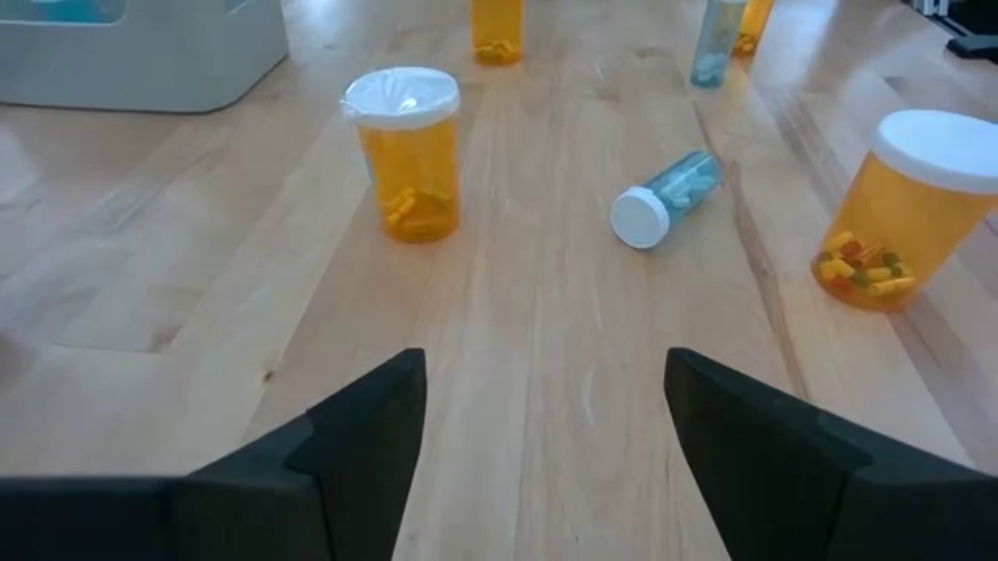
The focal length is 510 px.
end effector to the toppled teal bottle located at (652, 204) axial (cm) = 11.7
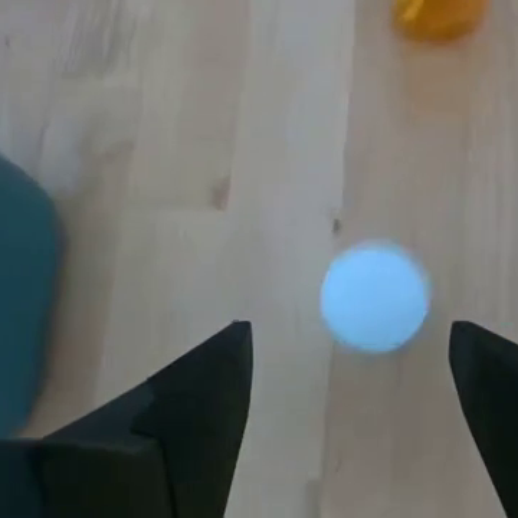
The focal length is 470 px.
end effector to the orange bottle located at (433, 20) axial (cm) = 10.3
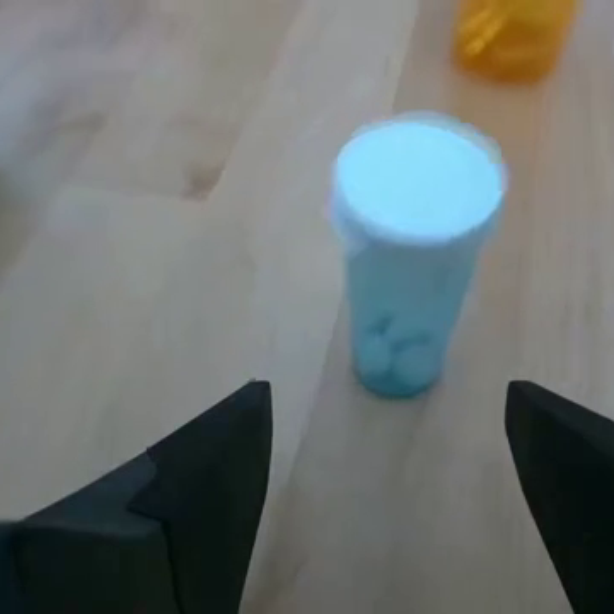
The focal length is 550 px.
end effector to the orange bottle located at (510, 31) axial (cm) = 9.9
